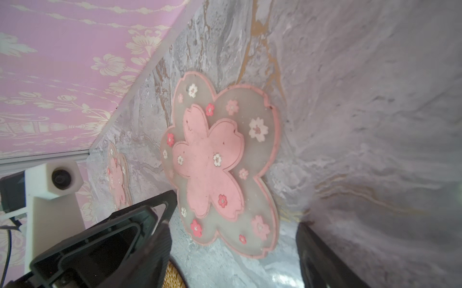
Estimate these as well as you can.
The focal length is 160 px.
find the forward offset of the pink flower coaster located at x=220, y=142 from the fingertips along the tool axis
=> 5.5 centimeters.
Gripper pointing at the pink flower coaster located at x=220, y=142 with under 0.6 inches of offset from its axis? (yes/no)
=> No.
